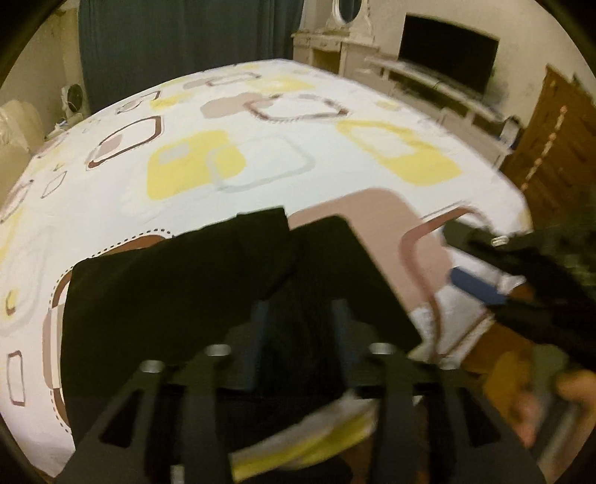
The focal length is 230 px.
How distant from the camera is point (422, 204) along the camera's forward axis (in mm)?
310

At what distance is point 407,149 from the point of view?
16.31 inches

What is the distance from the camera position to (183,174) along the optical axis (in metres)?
0.33

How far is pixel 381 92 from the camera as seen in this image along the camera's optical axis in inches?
58.52

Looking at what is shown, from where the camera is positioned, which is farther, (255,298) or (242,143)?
(242,143)

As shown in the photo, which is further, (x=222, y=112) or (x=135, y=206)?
(x=222, y=112)

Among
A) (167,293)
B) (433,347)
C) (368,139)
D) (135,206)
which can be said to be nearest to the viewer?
(167,293)

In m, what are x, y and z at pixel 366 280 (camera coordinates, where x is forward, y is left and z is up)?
(0.198, -0.060, -0.028)

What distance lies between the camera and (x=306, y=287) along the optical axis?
18.3 cm

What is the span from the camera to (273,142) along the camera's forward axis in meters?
0.39

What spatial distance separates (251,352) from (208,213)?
24.2 cm

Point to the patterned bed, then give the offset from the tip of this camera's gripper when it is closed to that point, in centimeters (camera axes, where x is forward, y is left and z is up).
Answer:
[261, 156], offset (23.1, 6.6, 19.1)

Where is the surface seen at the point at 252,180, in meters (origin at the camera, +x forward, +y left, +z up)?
(0.322, 0.070, 0.100)

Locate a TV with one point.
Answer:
(447, 52)

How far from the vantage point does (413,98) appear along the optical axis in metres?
1.27

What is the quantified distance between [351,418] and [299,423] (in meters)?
0.04

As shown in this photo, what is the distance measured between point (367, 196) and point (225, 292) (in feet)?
0.78

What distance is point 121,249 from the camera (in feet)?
0.78

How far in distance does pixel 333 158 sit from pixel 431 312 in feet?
0.93
